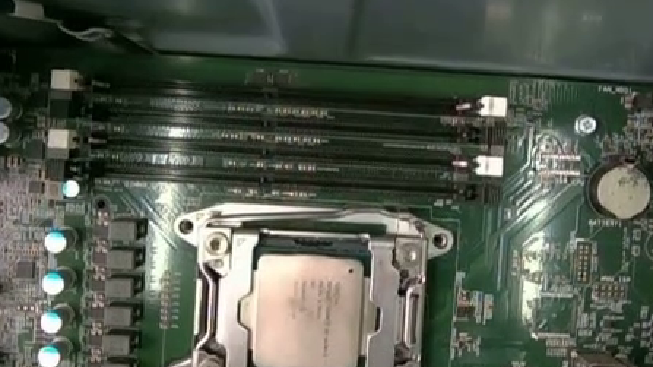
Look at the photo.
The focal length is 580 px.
With x increasing rightward, is the step dx from the image centre to the coin cell battery at column 623, row 187 positive? -> yes
A vertical line starts at the photo's centre and slides sideways. To cross the coin cell battery at column 623, row 187 before reaching a side edge, which way should it slide, right or left? -> right
